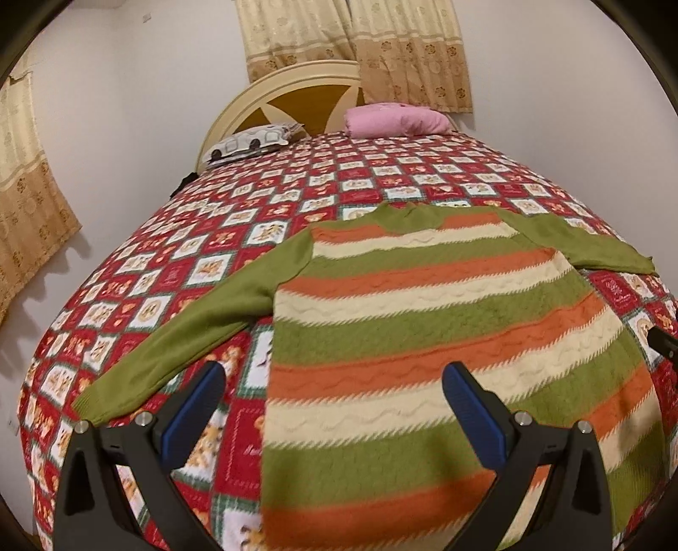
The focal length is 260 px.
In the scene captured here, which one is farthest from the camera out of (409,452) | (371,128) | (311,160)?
(371,128)

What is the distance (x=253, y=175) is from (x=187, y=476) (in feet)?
3.185

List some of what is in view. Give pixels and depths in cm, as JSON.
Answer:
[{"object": "headboard", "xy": [305, 85], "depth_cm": 130.5}, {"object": "red patchwork quilt", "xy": [263, 204], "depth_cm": 61.2}, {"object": "patterned pillow", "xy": [250, 142], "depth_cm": 127.4}, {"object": "pink pillow", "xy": [394, 121], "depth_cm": 105.3}, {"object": "striped sweater", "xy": [424, 322], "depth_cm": 24.3}]

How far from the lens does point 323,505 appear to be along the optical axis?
0.134 metres

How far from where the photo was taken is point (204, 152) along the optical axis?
1601 millimetres

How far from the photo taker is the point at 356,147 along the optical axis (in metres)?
1.010

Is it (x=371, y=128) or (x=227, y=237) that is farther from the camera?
(x=371, y=128)

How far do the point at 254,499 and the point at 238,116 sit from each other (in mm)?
1983

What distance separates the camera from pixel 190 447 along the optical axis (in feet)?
0.231

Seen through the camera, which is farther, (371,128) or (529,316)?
(371,128)

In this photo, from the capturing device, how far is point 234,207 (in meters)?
0.635

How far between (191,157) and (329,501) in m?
2.209

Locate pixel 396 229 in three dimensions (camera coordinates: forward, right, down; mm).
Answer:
(399, 106, -97)

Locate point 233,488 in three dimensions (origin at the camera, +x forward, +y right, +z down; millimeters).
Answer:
(152, -78, 160)

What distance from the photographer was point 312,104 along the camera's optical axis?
1397mm

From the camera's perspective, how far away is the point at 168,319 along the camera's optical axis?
1.109 ft

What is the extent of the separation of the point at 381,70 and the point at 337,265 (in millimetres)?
1638

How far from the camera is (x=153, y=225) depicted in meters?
0.784
